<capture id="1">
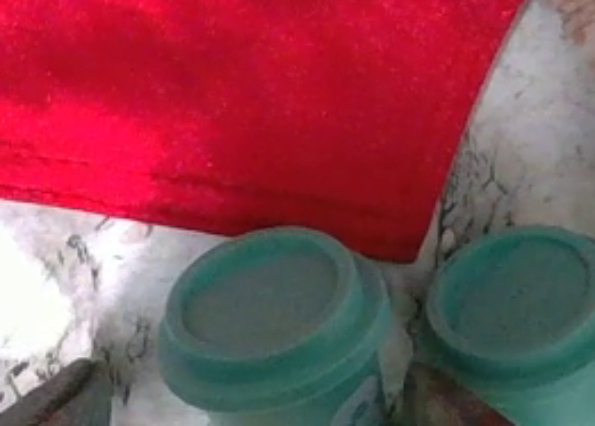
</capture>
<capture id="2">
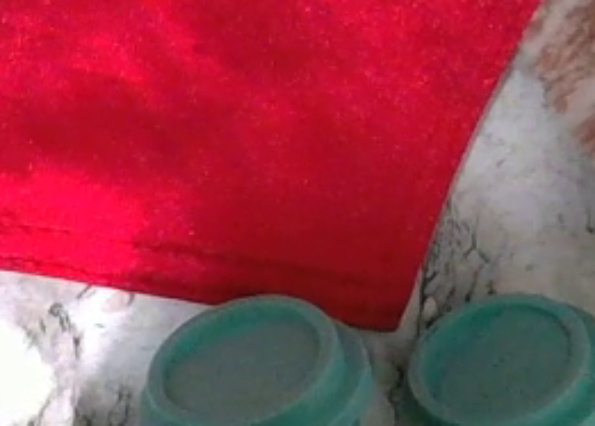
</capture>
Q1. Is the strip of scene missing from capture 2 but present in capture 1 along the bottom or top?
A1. bottom

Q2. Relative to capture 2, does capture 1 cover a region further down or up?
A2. down

